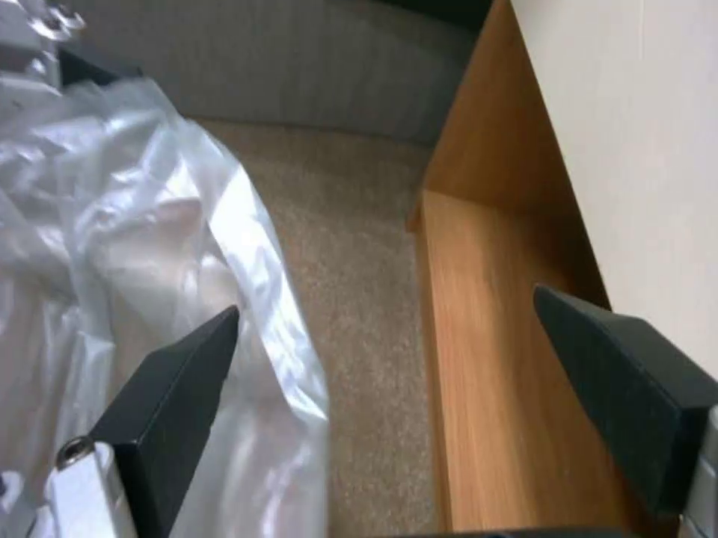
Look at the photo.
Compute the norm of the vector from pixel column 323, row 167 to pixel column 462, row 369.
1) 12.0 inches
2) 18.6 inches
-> 1
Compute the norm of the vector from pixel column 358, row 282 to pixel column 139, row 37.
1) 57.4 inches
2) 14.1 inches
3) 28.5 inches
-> 2
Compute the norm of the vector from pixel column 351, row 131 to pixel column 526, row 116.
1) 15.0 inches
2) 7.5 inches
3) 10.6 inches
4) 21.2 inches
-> 3
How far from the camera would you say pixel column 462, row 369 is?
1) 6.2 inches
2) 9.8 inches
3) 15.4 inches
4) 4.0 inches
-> 3
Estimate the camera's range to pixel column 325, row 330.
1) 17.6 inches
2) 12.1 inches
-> 1
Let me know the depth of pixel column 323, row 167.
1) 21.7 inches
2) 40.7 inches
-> 1
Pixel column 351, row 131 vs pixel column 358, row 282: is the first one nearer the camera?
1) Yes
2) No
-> 2
